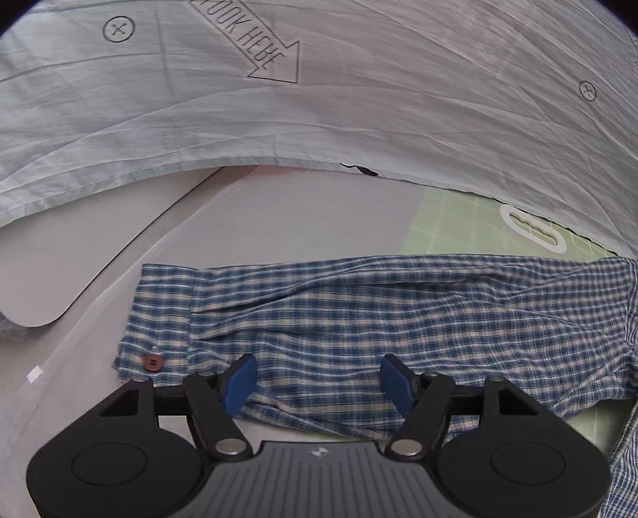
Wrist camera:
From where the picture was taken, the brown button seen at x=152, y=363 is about 16.7 cm away.
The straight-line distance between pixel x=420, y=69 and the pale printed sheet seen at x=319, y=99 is 12.0 cm.
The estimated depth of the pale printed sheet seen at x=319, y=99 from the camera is 27.7 cm.
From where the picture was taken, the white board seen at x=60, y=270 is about 18.2 cm away.
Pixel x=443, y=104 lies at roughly 27.1 cm from the camera.
